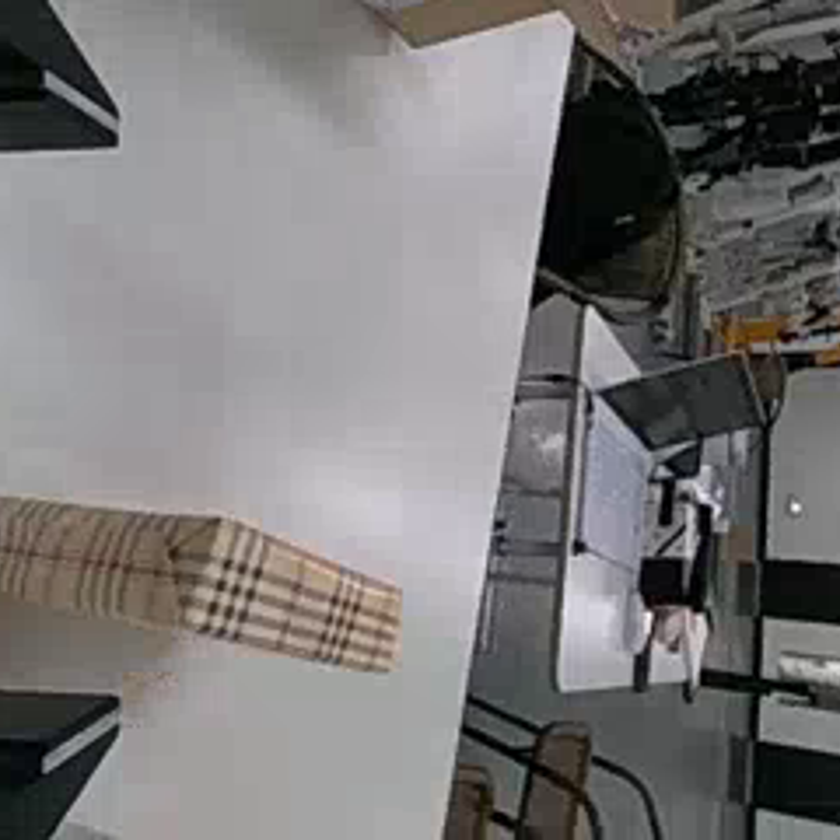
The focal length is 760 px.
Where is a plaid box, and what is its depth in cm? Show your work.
Location: (201, 575)
Opposite edges: (178, 626), (199, 520)
Apparent size = sqrt((199 - 178)**2 + (626 - 520)**2) = 108 px
Physical size ~ 2.8 cm
Depth = focal length * physical size / apparent size = 760 * 2.8 / 108 = 19.7 cm
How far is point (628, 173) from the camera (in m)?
1.44
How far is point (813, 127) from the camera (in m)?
3.00
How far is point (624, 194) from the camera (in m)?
1.43
